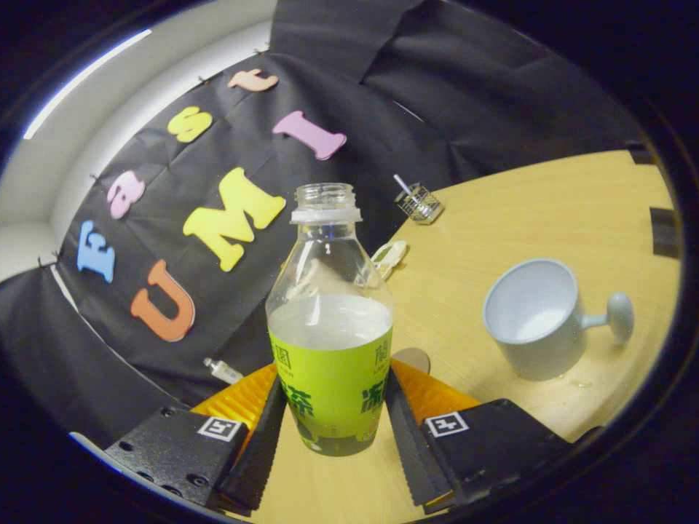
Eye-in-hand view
Operator: Which is nearer to us in this shot, the worktop at pixel (512, 211) or the uncapped bottle at pixel (330, 320)?
Robot: uncapped bottle
Operator: Say the depth of the point at (322, 278). Report lengths in inches.
Robot: 3.9
Operator: Is the point at (298, 110) less than 20 inches out from the lens?
Robot: no
Operator: Need depth of the point at (241, 333) from the camera. Report lengths in inches.
Robot: 29.3
Operator: Out of the point at (429, 119) and the point at (419, 297), which is closer in?
Robot: point at (419, 297)
Operator: depth from camera for the point at (145, 177)
Report lengths in inches.
Robot: 26.4
Operator: What distance separates the point at (432, 284) from the camera? Report lengths in inches.
Robot: 15.5
